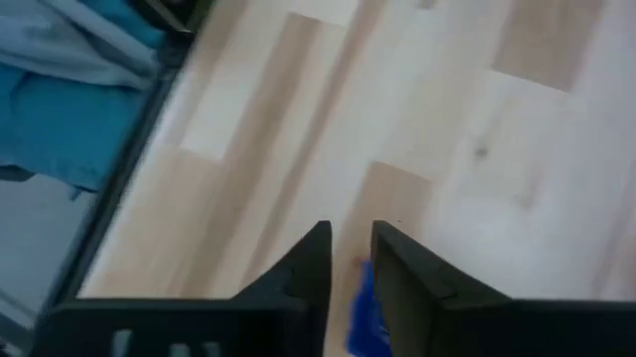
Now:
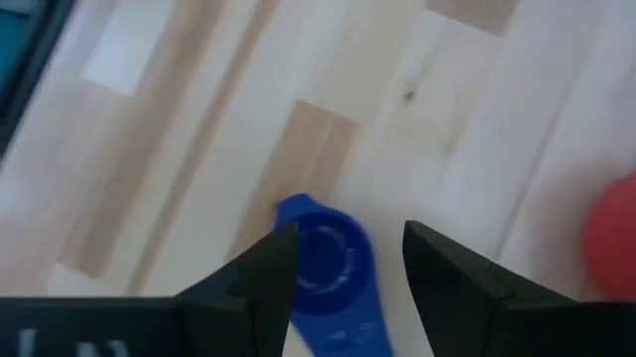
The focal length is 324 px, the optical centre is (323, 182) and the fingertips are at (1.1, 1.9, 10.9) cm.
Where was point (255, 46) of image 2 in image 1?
[331, 111]
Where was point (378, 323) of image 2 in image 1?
out of view
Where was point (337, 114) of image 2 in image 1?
[410, 172]
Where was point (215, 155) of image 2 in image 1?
[297, 214]
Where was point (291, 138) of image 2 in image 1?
[368, 196]
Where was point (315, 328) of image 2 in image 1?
out of view
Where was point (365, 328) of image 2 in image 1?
out of view
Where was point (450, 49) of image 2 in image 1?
[518, 107]
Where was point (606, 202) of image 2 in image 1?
out of view
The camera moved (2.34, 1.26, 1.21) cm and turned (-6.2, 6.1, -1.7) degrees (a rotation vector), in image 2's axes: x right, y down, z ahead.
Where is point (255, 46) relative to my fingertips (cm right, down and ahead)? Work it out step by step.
Same point in image 1: (331, 111)
Lens distortion: small
Corrected for the turn = (331, 111) rotated by (6.2, -6.1, 1.7) degrees = (299, 73)
Shift in x = 299 − 255 = 44 px
Pixels from centre = 299 − 323 = -24 px
Depth = (focal length × move right − pixels from centre × move ahead) / shift = (324 × 2.34 − (-24) × 1.21) / 44 = (758.16 − (-29.04)) / 44 = 787.2 / 44 = 17.9 cm
Right of the camera = (x − centre x) × depth / focal length = (255 − 323) × 17.9 / 324 = -3.8 cm
Down from the camera = (y − centre y) × depth / focal length = (46 − 182) × 17.9 / 324 = -7.5 cm
From the fingertips = (right, down, depth) − fingertips = (-3.8, -7.5, 17.9) − (1.1, 1.9, 10.9) = (-4.9, -9.4, 7.0) cm
Between the fingers? no
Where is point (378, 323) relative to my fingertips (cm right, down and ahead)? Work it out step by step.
Same point in image 1: out of view, so can't triangulate
Estimated depth ≈ 15.9 cm
Right of the camera = (x − centre x) × depth / focal length = (378 − 323) × 15.9 / 324 = 2.7 cm
Down from the camera = (y − centre y) × depth / focal length = (323 − 182) × 15.9 / 324 = 6.9 cm
From the fingertips = (right, down, depth) − fingertips = (2.7, 6.9, 15.9) − (1.1, 1.9, 10.9) = (1.6, 5.0, 5.0) cm
Between the fingers? no
